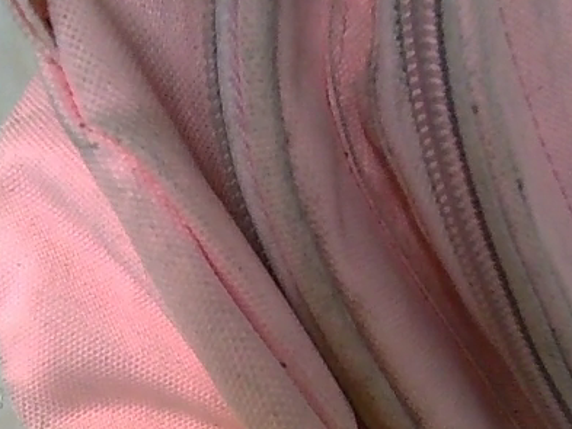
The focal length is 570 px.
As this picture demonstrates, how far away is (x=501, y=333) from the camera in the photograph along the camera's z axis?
9.2 cm

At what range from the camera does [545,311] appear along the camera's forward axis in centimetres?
9.3

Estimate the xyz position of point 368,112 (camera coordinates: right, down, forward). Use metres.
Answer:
(0.013, -0.016, 0.093)

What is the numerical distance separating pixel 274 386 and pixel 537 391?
52 mm

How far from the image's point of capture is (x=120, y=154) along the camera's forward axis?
0.074m

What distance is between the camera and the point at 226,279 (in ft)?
0.240

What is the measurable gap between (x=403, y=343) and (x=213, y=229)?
32 mm

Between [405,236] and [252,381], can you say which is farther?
[405,236]

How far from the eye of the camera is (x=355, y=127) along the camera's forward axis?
0.303 feet

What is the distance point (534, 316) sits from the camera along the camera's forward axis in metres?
0.093

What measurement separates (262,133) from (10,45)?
0.162 meters

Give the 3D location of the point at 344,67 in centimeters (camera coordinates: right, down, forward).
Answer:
(1.0, -2.4, 9.5)

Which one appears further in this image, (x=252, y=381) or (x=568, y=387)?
(x=568, y=387)

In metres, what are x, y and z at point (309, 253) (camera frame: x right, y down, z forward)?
(0.003, 0.005, 0.078)

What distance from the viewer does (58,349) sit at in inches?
3.39

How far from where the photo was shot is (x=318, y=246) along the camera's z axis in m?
0.079

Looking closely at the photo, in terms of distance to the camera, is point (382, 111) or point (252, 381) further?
point (382, 111)

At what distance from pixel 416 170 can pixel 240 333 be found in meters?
0.039

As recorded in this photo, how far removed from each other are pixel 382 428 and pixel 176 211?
4.2 centimetres

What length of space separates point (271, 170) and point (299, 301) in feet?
0.060

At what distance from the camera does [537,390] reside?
3.68 inches
